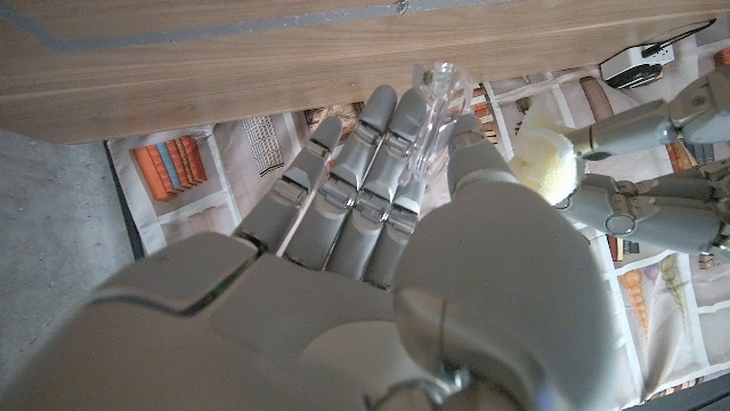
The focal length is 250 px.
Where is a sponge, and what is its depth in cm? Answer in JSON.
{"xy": [543, 163], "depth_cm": 15.0}
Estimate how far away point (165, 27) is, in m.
0.299
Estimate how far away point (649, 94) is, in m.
0.726
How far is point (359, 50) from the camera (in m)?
0.418
